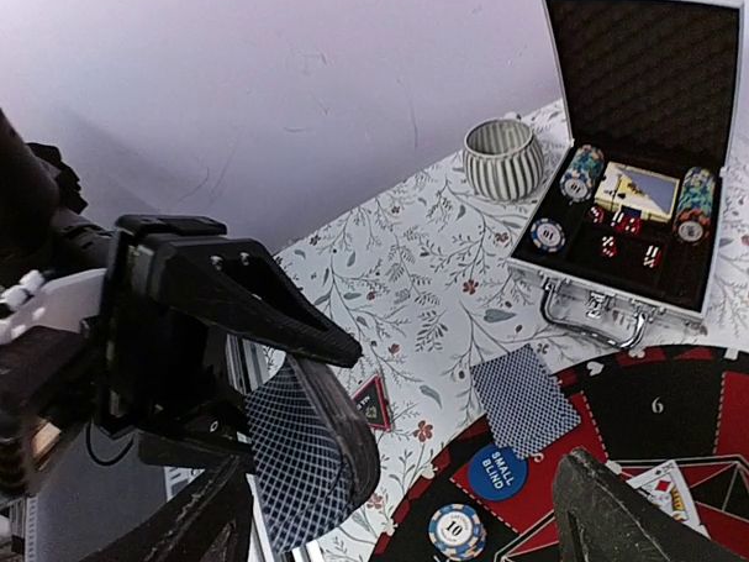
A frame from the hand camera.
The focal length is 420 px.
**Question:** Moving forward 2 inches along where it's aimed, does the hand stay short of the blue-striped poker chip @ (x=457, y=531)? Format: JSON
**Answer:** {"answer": true}

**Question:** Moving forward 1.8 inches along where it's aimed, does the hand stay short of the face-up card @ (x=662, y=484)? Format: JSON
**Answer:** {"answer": true}

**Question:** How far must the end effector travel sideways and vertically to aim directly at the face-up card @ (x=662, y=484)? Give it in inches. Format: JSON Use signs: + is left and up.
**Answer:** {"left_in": -7.9, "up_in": -6.8}

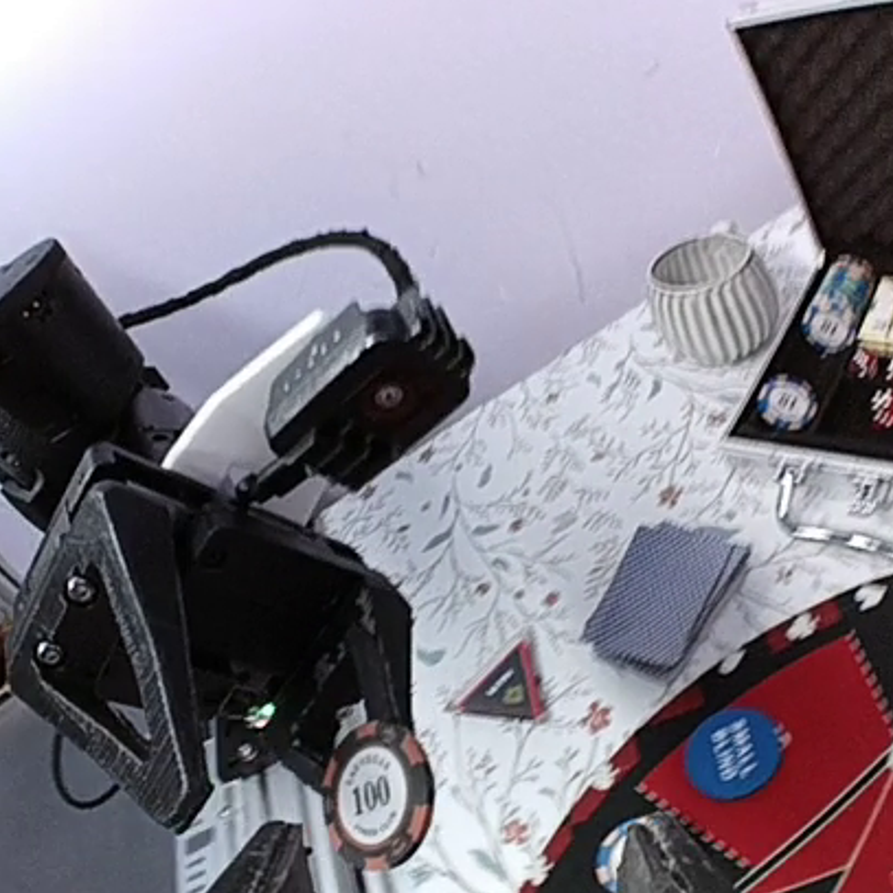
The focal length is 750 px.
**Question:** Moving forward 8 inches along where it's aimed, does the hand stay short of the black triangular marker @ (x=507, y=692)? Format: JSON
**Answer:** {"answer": true}

